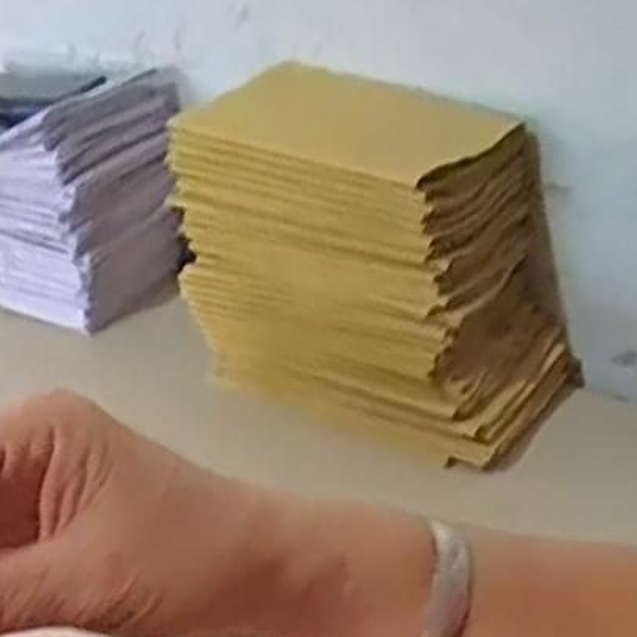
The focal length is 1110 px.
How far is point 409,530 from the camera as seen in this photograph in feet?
1.105

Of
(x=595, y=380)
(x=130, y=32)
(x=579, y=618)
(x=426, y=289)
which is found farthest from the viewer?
(x=130, y=32)

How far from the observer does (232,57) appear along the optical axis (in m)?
0.854

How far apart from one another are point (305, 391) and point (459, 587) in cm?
41.9

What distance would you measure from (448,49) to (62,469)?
0.504 metres

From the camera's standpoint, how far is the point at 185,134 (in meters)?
0.730

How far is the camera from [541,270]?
763mm

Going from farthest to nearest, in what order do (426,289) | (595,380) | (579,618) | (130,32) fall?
(130,32), (595,380), (426,289), (579,618)

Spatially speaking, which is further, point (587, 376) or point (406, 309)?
point (587, 376)

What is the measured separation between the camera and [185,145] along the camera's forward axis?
72.8cm

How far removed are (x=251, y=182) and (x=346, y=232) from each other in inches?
2.80

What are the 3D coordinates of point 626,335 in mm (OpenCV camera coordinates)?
(214, 12, 770)

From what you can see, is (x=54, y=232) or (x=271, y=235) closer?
(x=271, y=235)

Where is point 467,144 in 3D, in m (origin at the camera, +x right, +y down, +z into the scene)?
(0.103, -0.120, 0.775)

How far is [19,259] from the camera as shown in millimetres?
858

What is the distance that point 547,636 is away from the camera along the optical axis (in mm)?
337

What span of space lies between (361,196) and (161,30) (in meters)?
0.295

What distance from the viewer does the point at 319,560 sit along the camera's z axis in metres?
0.316

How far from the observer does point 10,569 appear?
26.7 cm

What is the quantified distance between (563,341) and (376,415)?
154 mm

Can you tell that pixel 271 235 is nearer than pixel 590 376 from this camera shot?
Yes

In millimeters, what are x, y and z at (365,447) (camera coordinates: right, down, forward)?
(32, 89, 759)

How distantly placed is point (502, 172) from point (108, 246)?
32.9 centimetres
